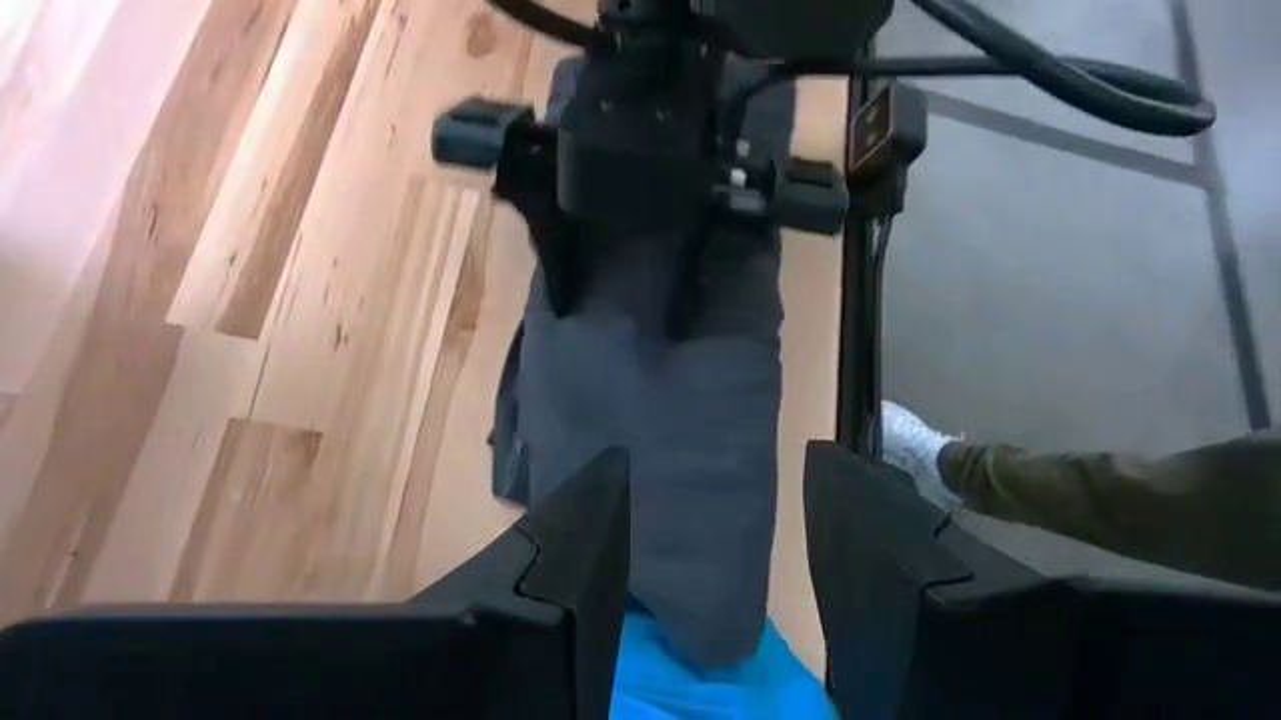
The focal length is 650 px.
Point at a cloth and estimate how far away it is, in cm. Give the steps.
Location: (607, 387)
Edges: (493, 440), (775, 451)
Apparent size = sqrt((775 - 493)^2 + (451 - 440)^2) = 282 px
True size: about 14.6 cm
Distance = focal length * true size / apparent size = 650 * 14.6 / 282 = 33.7 cm
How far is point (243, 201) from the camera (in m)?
0.352
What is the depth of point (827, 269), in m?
0.418
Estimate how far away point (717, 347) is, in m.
0.324
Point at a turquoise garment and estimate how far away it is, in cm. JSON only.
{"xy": [767, 689], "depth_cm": 30.5}
